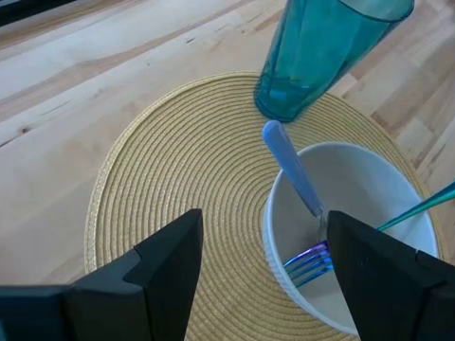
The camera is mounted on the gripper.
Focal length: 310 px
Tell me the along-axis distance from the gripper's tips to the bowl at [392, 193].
19.0cm ahead.

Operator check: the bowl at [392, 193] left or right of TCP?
The answer is right.

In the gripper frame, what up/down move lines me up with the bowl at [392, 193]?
It's 7.0cm down.

